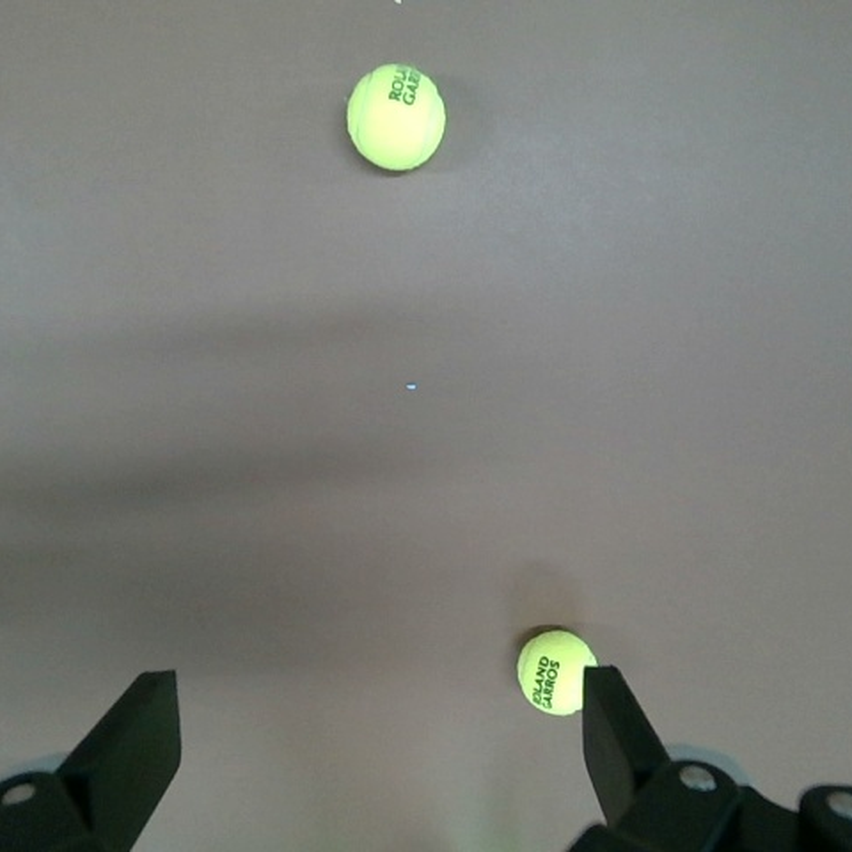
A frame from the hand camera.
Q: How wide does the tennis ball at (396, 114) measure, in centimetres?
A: 6.7 cm
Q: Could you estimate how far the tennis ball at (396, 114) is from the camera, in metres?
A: 0.458 m
